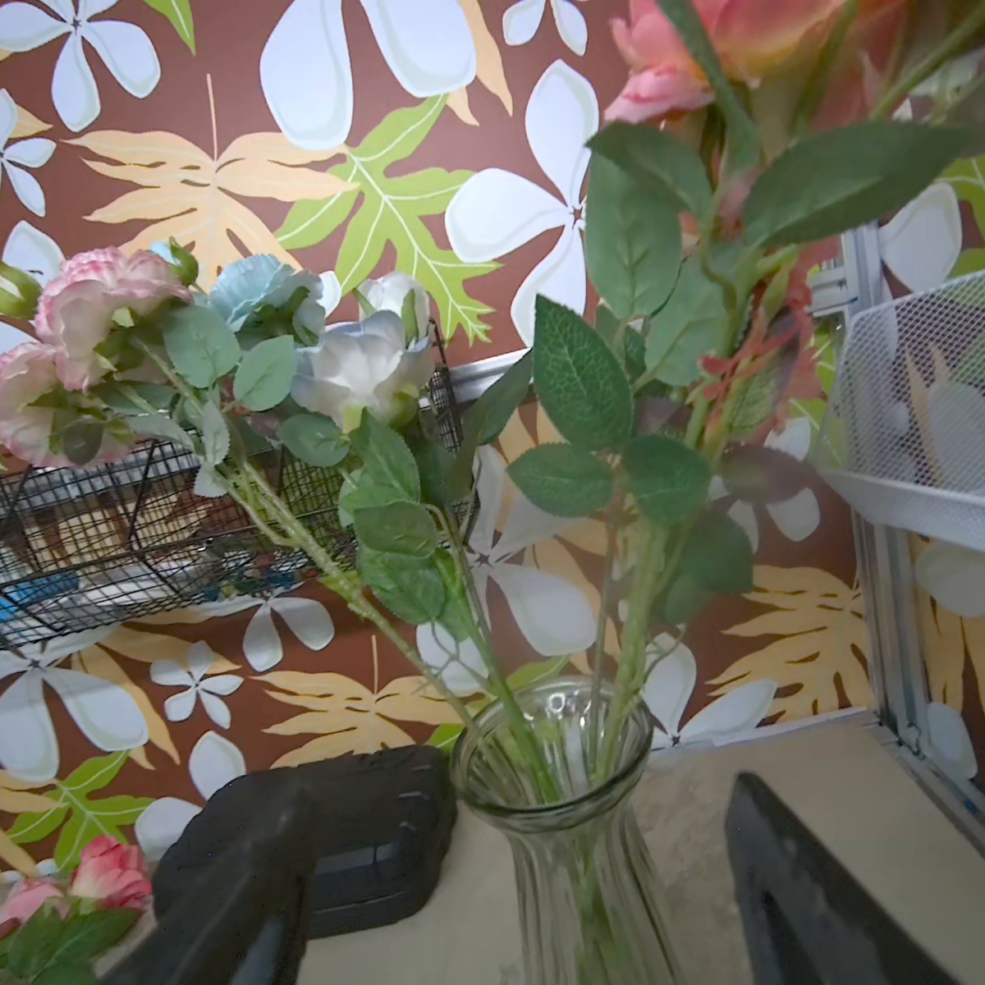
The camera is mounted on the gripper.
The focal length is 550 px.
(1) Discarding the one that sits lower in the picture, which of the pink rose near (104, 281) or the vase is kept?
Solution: The pink rose.
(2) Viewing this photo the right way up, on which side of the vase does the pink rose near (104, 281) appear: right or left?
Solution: Left.
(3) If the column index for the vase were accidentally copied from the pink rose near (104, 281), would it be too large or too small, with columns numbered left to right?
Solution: Too small.
